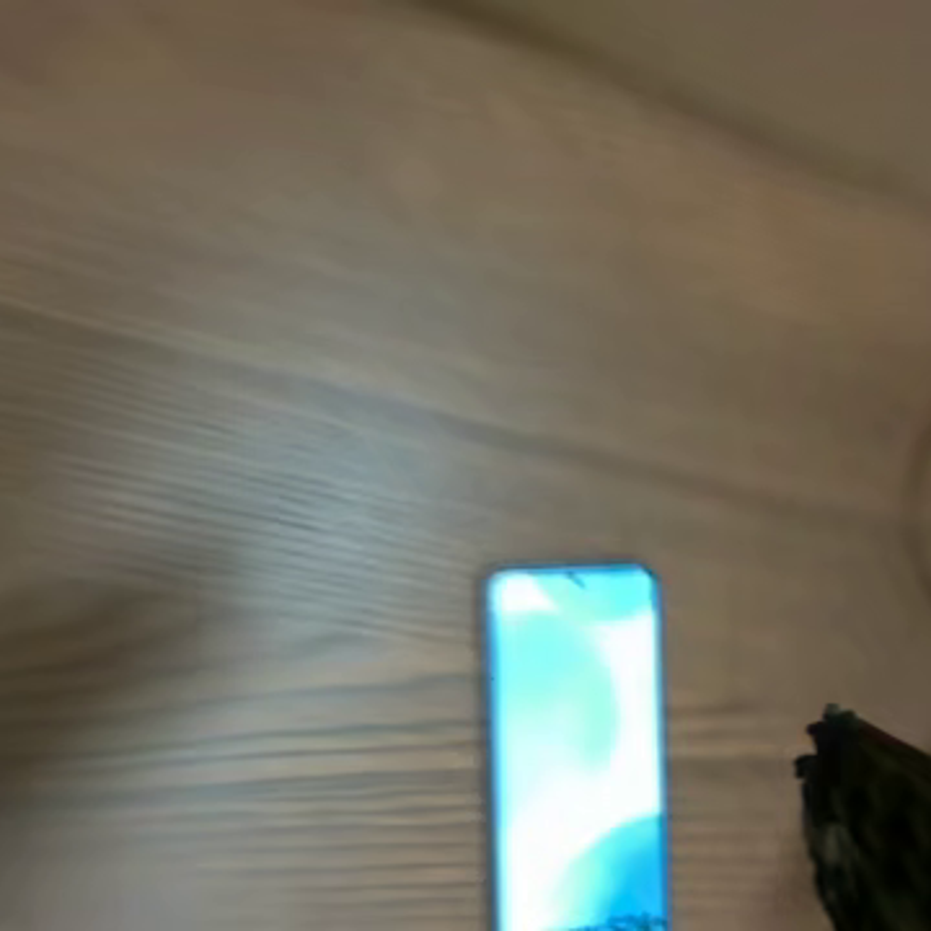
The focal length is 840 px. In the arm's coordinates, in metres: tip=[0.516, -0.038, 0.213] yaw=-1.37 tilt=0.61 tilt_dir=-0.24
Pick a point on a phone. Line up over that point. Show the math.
Phone: at (572, 616)
Where the gripper would land: (187, 610)
Offset right in the image ≈ 0.150 m
Offset up in the image ≈ -0.003 m
Image right, in the arm's axes = (cos(yaw), sin(yaw)) = (cos(-1.37), sin(-1.37)) = (0.199, -0.980)
Image up, in the arm's axes = (-sin(yaw), cos(yaw)) = (0.980, 0.199)
Move = offset right × image right + offset up × image up = 0.150 × (0.199, -0.980) + (-0.003) × (0.980, 0.199) = (0.027, -0.148) m
Target = tip + move = (0.516, -0.038) + (0.027, -0.148) = (0.543, -0.186) m
Length of the move = √(0.027² + (-0.148)²) = 0.150 m
Already lined up (within 0.02 m)? 0.150 ≥ 0.02, so no
